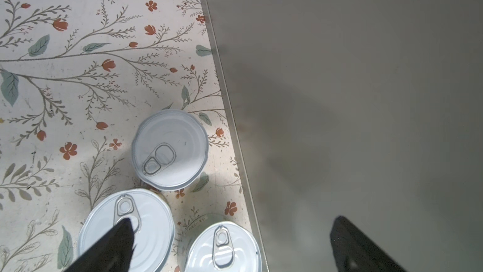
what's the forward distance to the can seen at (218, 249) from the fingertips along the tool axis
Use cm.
5.9 cm

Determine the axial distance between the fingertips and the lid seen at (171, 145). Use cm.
11.1 cm

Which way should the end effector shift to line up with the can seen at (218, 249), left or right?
left

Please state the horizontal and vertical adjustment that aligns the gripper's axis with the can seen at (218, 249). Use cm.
left by 1.1 cm / down by 10.9 cm

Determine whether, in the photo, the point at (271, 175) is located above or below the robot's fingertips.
above

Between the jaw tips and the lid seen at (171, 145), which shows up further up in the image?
the lid seen at (171, 145)

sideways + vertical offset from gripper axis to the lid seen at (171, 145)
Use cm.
left by 5.9 cm / down by 3.6 cm

